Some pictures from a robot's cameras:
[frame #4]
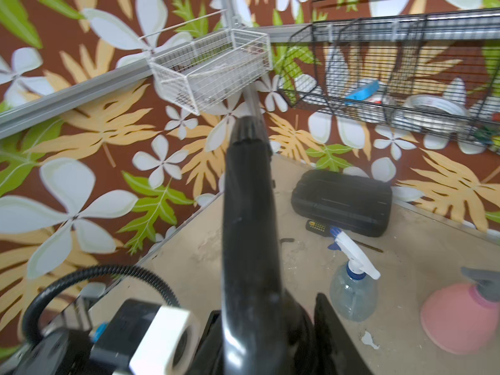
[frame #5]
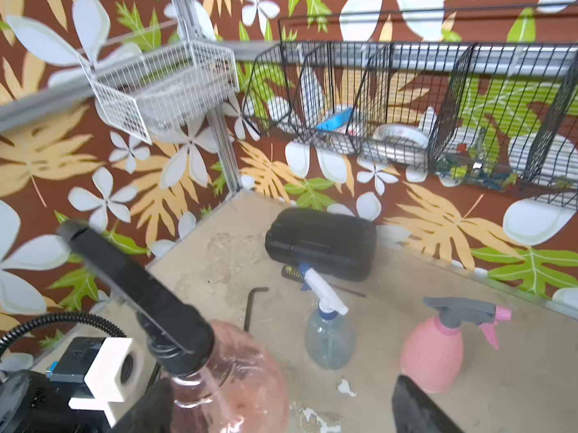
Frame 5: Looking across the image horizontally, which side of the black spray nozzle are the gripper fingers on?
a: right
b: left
a: right
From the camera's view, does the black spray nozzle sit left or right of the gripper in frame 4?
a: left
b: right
b: right
